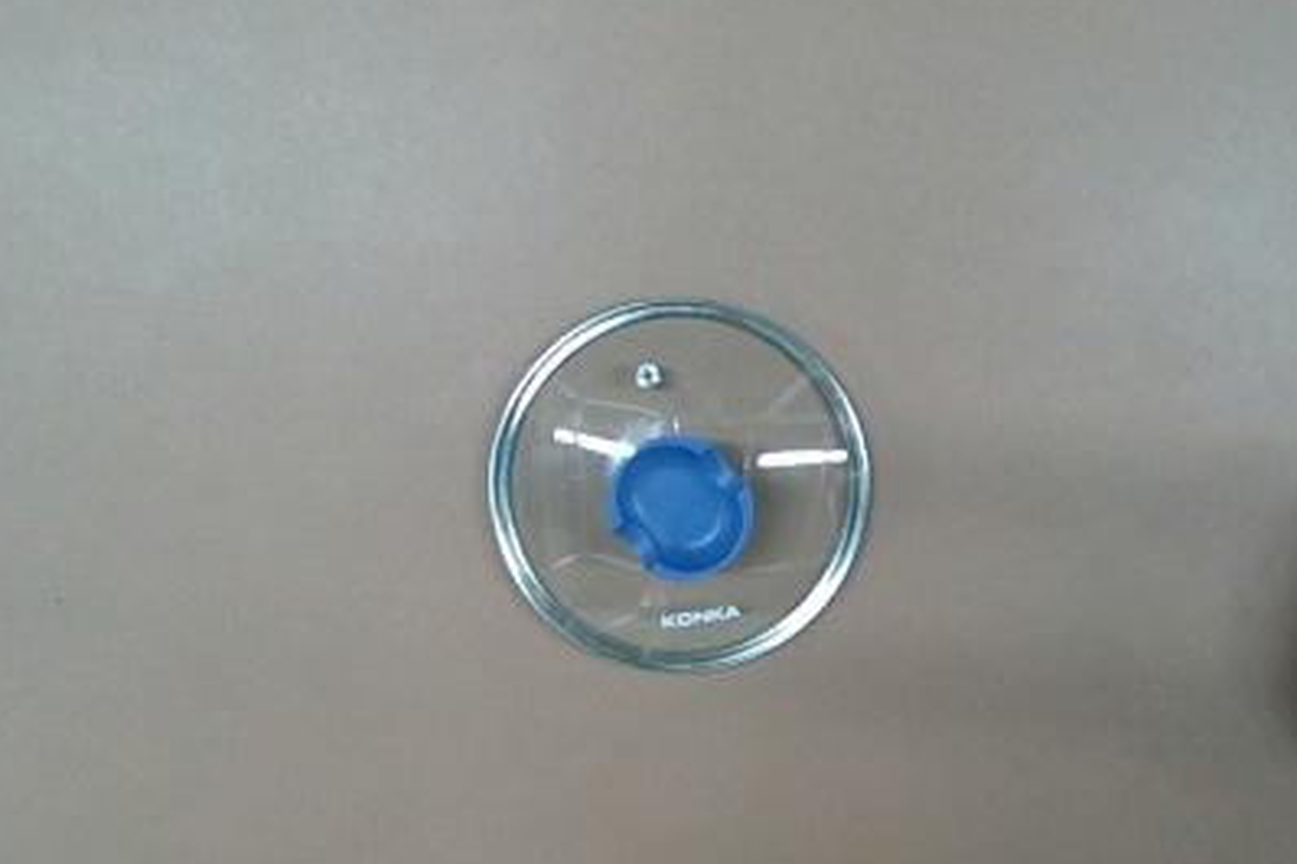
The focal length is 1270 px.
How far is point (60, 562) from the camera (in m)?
0.581
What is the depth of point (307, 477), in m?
0.577
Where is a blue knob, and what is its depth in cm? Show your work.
Pixel: (679, 503)
Endpoints: (633, 455), (729, 562)
Apparent size = √((729 - 633)² + (562 - 455)²) = 144 px
Real size ≈ 5.9 cm
Depth = focal length · real size / apparent size = 1270 · 5.9 / 144 = 52.0 cm
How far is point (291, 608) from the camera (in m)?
0.589
